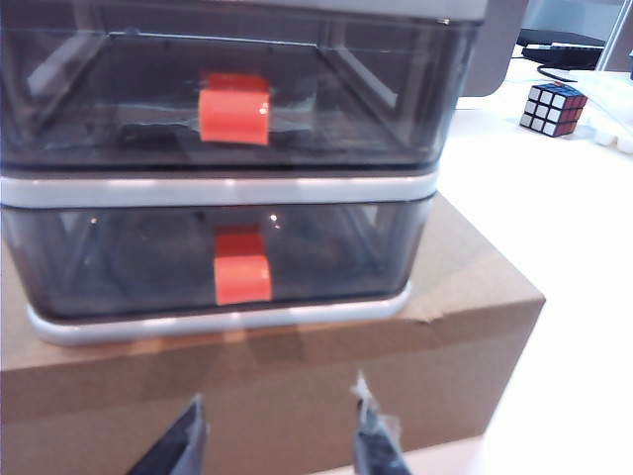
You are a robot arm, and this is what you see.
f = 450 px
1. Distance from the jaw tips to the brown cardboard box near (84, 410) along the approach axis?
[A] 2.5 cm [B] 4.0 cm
[B]
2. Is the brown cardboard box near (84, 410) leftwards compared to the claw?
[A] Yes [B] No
[A]
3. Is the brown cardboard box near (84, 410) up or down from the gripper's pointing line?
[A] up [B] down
[B]
